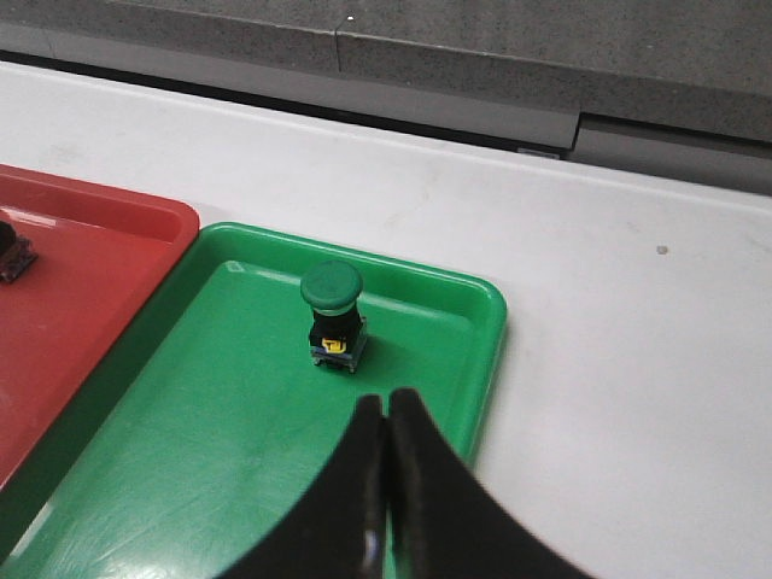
Using clock directions with 12 straight ahead, is the red tray at pixel <105, 241> nearer 9 o'clock or 3 o'clock for someone in front of the camera facing it? Return JSON.
Answer:
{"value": "3 o'clock"}
Imagine arms parked at each side of the frame. Which arm, left or right, would need to stretch more to reach the red tray at pixel <105, 241>? Return JSON.
Answer:
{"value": "right"}
